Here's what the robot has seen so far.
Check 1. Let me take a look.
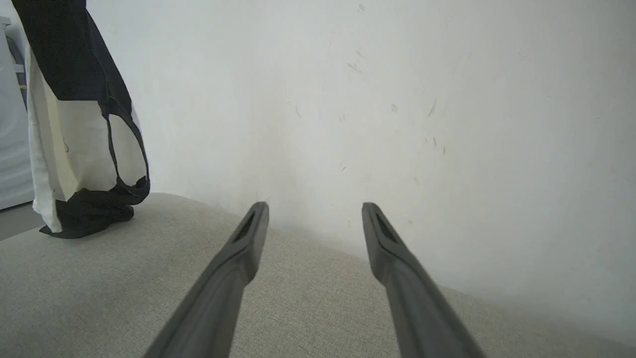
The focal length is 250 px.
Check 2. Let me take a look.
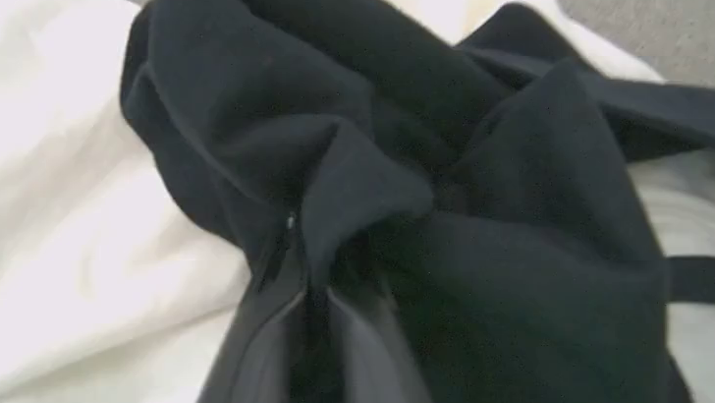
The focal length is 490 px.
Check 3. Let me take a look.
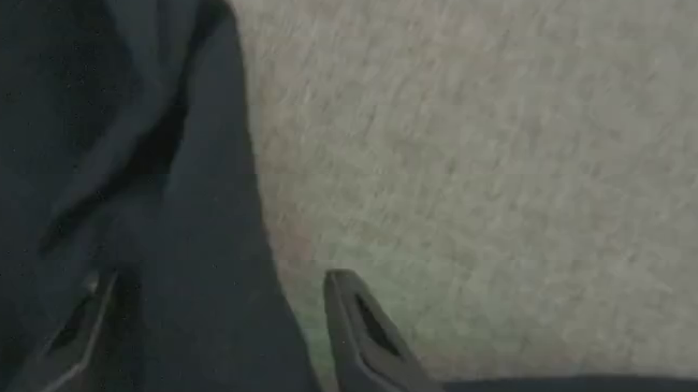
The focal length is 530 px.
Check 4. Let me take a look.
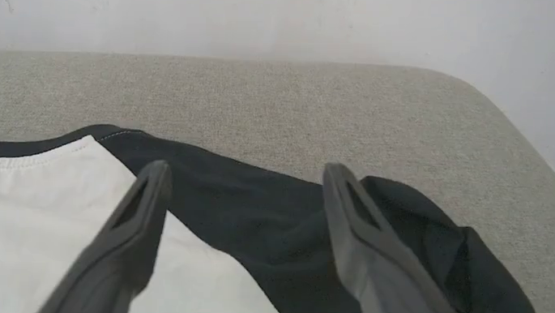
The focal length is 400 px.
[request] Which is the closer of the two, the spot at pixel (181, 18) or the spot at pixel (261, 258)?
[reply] spot at pixel (261, 258)
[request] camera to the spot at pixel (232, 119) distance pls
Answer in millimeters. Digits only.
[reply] 323
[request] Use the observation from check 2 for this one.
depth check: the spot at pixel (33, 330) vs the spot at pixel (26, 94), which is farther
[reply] spot at pixel (26, 94)
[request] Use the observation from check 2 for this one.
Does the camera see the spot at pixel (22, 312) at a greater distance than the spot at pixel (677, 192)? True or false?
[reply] False.
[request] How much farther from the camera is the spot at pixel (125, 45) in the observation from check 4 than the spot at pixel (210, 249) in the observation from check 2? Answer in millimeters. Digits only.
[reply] 376
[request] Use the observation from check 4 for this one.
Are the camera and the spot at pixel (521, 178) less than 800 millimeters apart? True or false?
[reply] True.
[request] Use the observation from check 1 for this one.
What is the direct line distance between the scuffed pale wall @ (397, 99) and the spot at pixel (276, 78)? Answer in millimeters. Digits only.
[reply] 257
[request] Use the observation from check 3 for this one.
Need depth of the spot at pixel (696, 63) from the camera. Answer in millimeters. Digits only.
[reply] 171
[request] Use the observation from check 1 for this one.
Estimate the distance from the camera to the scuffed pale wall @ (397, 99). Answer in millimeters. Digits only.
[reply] 420
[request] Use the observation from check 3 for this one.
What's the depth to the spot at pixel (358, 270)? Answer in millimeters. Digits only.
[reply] 125
